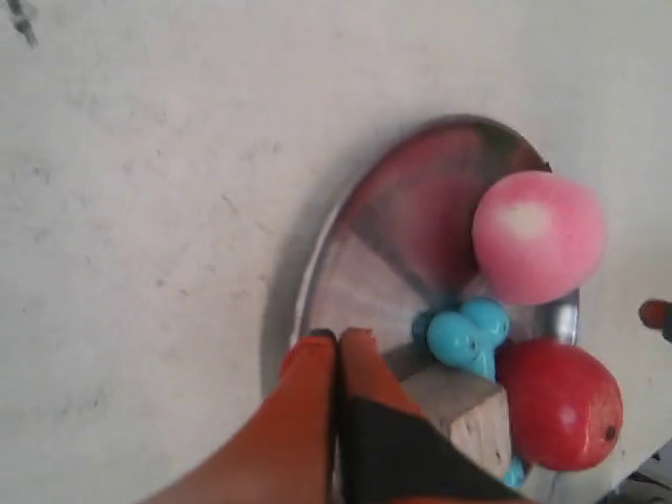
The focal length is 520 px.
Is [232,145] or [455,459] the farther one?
[232,145]

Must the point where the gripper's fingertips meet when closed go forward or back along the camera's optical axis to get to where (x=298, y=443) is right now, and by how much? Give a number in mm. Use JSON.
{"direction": "back", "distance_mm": 48}

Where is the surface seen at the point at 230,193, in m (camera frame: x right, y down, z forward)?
(-0.046, -0.015, 0.227)

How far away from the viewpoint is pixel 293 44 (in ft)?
0.788

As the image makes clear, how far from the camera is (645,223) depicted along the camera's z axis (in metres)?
0.491

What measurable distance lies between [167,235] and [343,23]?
13.6cm

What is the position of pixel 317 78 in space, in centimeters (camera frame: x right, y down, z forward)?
(-0.8, -7.3, 25.1)

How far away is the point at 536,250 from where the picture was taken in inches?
11.56

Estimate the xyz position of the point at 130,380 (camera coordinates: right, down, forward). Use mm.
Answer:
(-81, 60, 206)

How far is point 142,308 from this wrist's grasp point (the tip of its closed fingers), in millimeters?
117

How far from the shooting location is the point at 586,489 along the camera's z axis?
1.503ft

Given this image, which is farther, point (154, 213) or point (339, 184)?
point (339, 184)

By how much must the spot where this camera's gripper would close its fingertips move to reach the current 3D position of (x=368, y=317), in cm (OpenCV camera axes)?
(1.7, 1.6, 15.9)

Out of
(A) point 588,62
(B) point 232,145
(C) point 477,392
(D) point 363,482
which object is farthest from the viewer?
(A) point 588,62

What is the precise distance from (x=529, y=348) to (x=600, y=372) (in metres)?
0.043

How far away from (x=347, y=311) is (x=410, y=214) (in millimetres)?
67

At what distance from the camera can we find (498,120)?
342 millimetres

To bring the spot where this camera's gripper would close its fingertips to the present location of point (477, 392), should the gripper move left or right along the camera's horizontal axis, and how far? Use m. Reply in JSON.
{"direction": "right", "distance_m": 0.077}

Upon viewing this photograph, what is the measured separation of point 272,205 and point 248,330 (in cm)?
5.9

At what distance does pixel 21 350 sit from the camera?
18.3cm

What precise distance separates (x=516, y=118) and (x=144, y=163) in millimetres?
255

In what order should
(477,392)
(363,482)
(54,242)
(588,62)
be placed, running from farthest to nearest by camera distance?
(588,62) > (477,392) > (54,242) > (363,482)

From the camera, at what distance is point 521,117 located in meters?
0.358

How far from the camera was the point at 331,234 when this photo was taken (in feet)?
0.828

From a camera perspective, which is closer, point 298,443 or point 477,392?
point 298,443

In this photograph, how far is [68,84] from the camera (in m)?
0.184

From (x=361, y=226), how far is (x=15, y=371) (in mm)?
161
